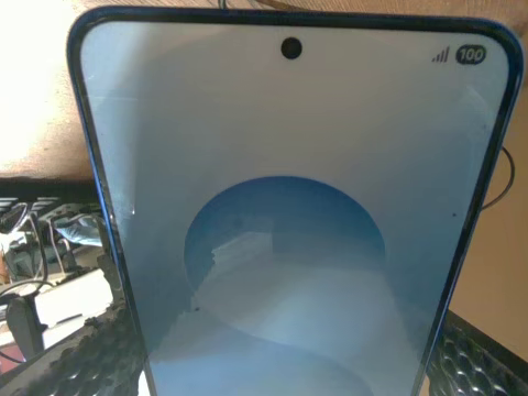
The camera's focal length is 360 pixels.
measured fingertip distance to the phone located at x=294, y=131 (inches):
2.2
